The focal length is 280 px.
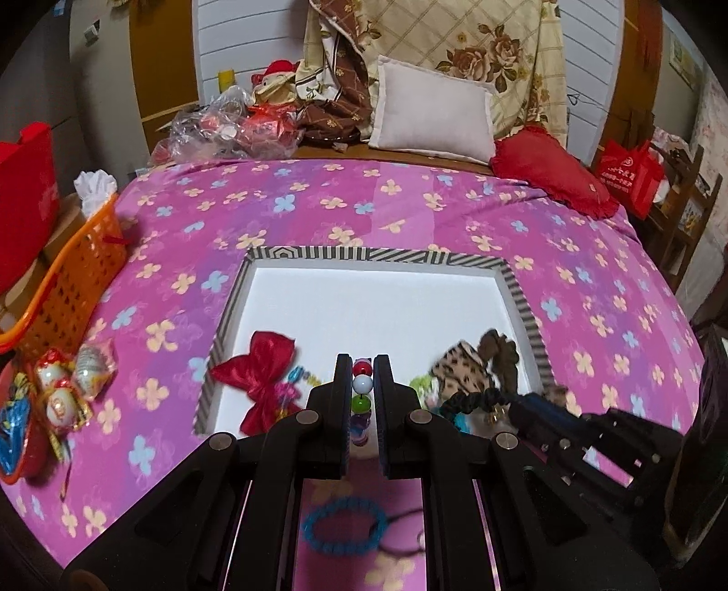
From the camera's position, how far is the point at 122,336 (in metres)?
0.263

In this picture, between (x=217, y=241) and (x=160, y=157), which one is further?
(x=160, y=157)

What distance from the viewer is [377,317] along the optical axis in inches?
12.03

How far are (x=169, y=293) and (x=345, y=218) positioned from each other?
291 millimetres

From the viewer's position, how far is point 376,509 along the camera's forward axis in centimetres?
18.0

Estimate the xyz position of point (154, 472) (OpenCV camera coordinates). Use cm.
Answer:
(-19.8, 16.8, 17.4)

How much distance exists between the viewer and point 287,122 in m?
0.687

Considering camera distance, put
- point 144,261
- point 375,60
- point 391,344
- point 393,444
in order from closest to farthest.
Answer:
point 393,444 < point 391,344 < point 144,261 < point 375,60

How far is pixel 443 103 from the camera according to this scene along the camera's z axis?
0.700 metres

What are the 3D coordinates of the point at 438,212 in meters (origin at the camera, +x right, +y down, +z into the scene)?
(0.128, -0.139, 0.430)

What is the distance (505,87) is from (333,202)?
2.788ft

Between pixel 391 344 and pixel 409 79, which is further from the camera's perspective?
pixel 409 79

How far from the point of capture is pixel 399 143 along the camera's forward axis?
0.735 meters

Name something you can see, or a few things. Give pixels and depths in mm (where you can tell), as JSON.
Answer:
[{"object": "blue bead bracelet", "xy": [344, 529]}, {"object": "red cushion", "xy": [551, 172], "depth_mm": 590}, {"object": "red bag", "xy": [632, 172]}, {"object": "shallow white tray", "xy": [514, 291], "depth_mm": 308}, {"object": "multicoloured bead bracelet", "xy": [362, 384]}, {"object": "red bow", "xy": [261, 372], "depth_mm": 234}]

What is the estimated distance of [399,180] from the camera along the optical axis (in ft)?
1.712

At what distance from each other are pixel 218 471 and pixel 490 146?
967 mm

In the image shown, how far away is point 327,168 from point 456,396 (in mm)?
535

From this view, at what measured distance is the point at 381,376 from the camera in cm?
10.1
